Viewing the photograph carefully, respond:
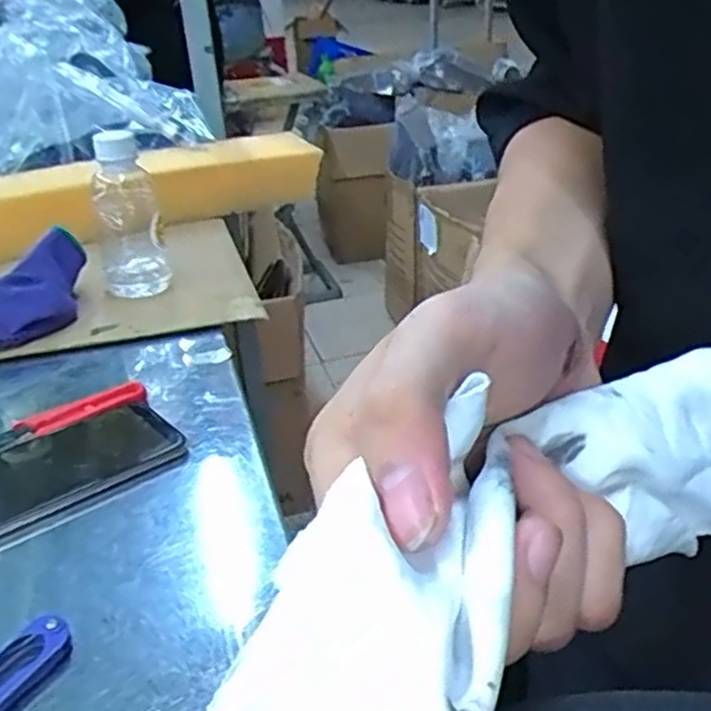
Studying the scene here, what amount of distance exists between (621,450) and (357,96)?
7.773 ft

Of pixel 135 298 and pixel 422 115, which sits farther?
pixel 422 115

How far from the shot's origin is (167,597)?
326 millimetres

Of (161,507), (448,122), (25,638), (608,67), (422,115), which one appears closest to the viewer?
(608,67)

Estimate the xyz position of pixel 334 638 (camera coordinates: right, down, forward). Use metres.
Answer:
(-0.004, 0.050, 0.127)

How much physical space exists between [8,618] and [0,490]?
0.302 feet

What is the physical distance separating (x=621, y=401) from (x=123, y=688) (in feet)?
0.725

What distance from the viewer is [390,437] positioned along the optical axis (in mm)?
147

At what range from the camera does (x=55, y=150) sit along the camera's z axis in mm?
881

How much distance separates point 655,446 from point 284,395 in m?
1.151

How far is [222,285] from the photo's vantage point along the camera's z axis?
2.102 feet

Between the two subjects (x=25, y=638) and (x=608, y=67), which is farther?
(x=25, y=638)

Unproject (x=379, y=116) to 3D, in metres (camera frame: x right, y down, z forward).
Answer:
(0.077, -0.780, 2.466)

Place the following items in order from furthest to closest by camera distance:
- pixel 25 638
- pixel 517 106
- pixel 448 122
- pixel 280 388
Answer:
pixel 448 122 > pixel 280 388 > pixel 517 106 > pixel 25 638

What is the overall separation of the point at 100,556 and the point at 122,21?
160.5 centimetres

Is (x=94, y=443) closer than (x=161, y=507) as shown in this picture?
No

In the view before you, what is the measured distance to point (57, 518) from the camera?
0.381 metres

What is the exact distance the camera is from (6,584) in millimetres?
340

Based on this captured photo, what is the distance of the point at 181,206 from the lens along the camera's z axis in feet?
2.542

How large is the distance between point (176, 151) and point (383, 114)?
1.772m

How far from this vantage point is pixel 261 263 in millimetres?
1364

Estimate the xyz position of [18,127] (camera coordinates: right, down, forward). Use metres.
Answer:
(-0.403, -0.272, 0.891)

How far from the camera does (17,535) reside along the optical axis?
1.215ft
